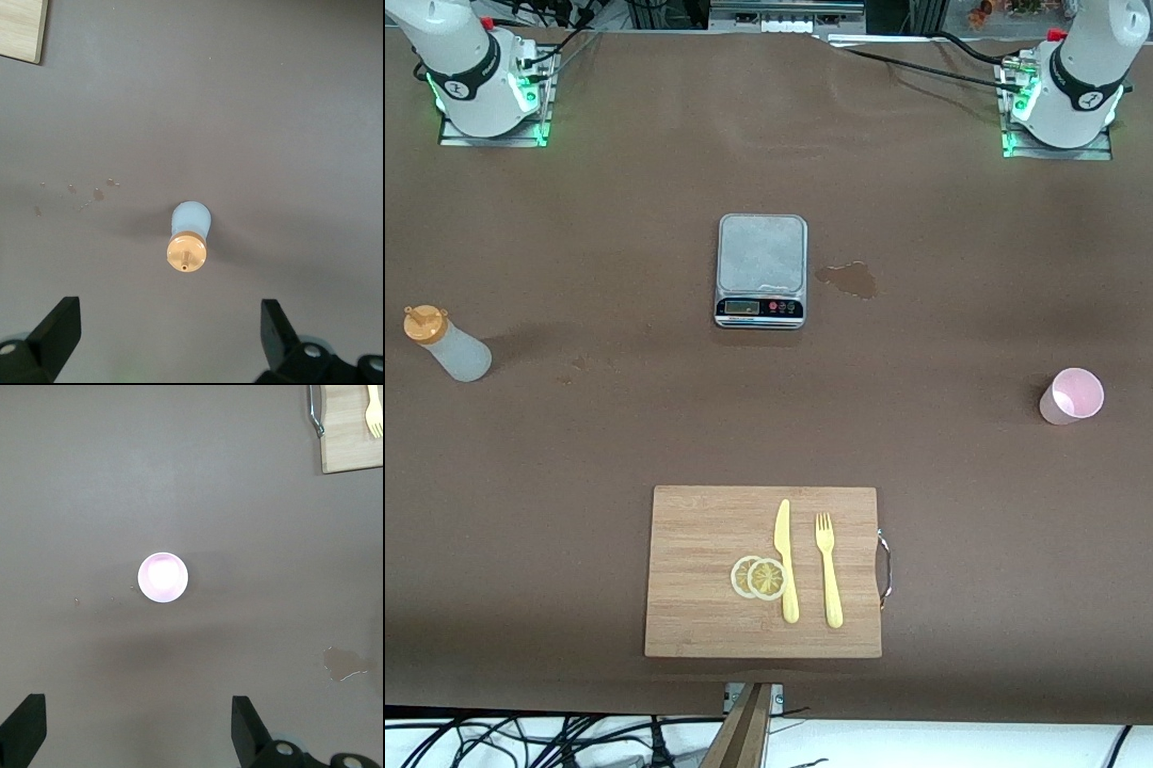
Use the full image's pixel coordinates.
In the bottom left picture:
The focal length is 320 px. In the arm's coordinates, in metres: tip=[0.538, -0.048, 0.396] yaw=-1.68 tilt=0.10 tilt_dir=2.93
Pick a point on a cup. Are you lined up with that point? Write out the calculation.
Cup: pixel (163, 577)
Going straight down, the gripper lands at: (156, 577)
Offset right in the image ≈ 0.011 m
Offset up in the image ≈ -0.001 m
Image right, in the arm's axes = (cos(yaw), sin(yaw)) = (cos(-1.68), sin(-1.68)) = (-0.109, -0.994)
Image up, in the arm's axes = (-sin(yaw), cos(yaw)) = (0.994, -0.109)
Move = offset right · image right + offset up · image up = 0.011 · (-0.109, -0.994) + (-0.001) · (0.994, -0.109) = (-0.002, -0.011) m
New position = tip + move = (0.538, -0.048) + (-0.002, -0.011) = (0.536, -0.059) m
Length of the move = √((-0.002)² + (-0.011)²) = 0.011 m
Lined up (within 0.02 m)? 0.011 < 0.02, so yes
